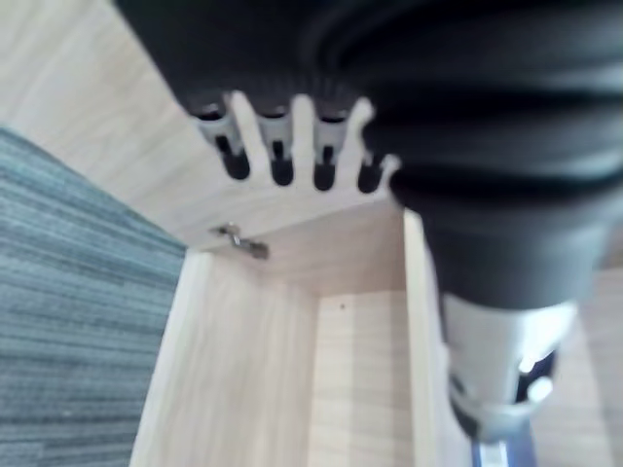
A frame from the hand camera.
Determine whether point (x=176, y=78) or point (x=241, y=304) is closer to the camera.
point (x=176, y=78)
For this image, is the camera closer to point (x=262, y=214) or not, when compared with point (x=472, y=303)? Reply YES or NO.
NO.
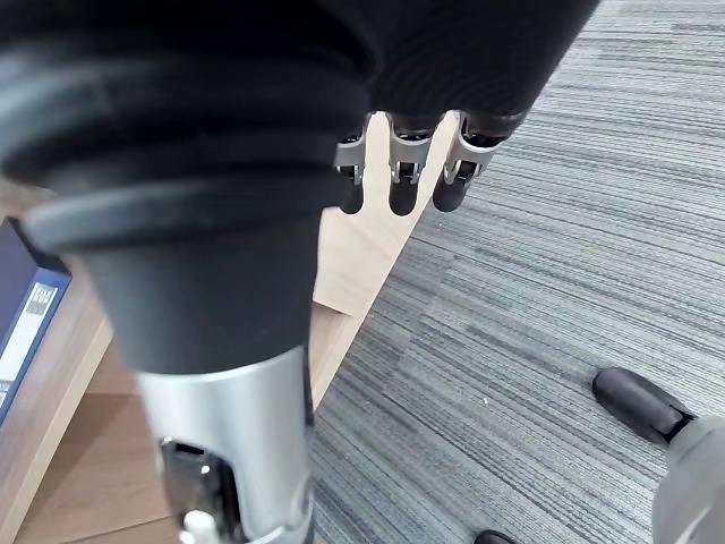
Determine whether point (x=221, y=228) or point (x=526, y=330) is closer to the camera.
point (x=221, y=228)
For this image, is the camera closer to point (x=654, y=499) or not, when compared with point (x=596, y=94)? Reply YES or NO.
YES.
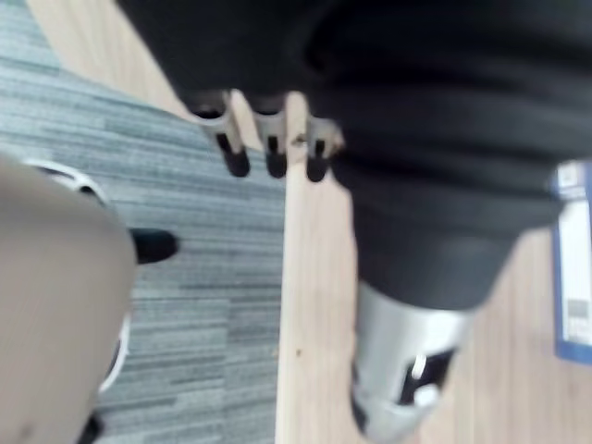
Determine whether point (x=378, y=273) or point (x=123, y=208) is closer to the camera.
point (x=378, y=273)
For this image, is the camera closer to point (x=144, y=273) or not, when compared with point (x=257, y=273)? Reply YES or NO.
YES.
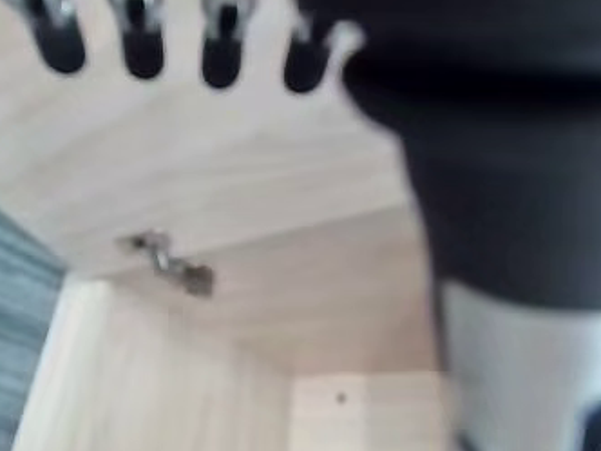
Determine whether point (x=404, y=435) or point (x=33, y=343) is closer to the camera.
point (x=33, y=343)
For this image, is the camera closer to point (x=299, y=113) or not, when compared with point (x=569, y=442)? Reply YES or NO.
NO.
